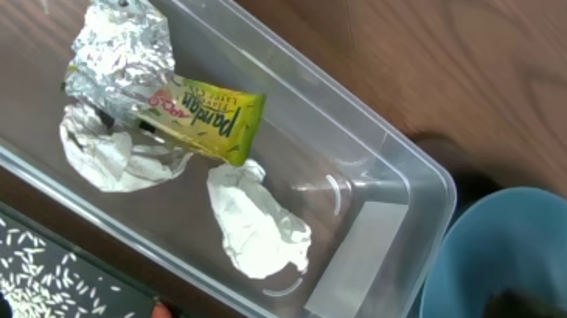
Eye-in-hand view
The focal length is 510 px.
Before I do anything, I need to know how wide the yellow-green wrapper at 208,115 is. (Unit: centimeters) 6.8
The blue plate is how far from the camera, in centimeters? 43.3
